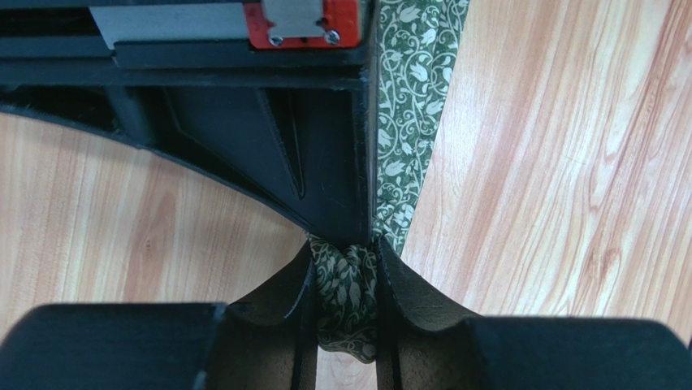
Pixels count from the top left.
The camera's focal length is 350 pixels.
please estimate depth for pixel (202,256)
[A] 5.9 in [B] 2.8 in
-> [A]
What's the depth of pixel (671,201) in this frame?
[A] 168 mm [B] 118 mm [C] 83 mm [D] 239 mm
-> [A]
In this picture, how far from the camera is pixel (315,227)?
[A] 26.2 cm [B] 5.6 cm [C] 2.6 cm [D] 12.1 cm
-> [D]
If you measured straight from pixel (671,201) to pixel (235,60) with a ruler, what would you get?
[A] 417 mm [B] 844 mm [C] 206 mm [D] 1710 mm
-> [C]
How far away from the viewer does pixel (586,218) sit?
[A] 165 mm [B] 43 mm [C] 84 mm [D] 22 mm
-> [A]
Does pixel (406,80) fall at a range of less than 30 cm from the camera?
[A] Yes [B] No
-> [A]
